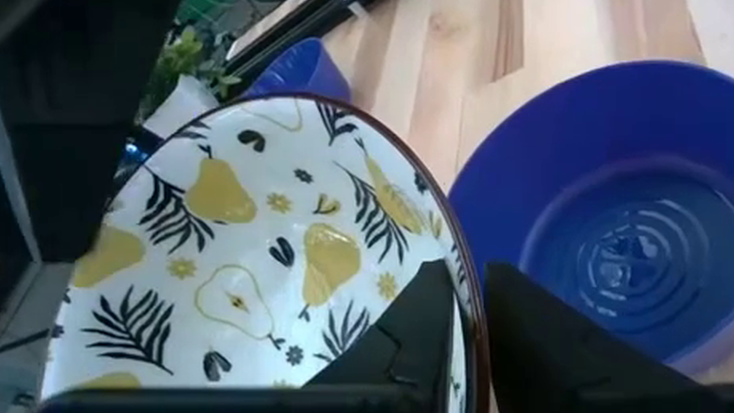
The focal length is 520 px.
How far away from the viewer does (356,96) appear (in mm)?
457

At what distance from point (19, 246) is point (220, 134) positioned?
0.058 metres

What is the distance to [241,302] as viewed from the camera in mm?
175

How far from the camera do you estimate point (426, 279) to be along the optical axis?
0.094m

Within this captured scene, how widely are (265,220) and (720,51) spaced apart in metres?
0.210

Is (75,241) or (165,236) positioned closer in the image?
(75,241)

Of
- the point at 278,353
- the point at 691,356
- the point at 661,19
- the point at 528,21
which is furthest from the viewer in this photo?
the point at 528,21

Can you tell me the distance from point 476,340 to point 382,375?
3.3 centimetres

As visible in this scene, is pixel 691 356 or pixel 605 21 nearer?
pixel 691 356

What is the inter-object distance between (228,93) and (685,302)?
24.71 inches

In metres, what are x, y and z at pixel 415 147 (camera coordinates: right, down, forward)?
(0.034, -0.040, 0.348)

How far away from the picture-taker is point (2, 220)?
137 millimetres

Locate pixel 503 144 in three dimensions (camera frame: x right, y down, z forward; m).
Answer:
(0.058, -0.026, 0.213)

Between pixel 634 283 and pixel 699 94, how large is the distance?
0.073 m

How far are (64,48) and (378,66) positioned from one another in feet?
1.232

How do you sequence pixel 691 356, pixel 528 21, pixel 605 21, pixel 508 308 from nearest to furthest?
pixel 508 308 < pixel 691 356 < pixel 605 21 < pixel 528 21

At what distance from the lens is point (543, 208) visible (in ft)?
0.738

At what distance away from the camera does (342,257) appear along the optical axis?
0.157m

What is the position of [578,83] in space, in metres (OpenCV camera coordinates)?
(0.085, -0.049, 0.198)

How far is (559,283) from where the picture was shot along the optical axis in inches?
8.35

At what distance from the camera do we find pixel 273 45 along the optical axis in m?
0.652

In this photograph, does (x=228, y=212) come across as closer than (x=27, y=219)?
No

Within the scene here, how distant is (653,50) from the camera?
243 mm
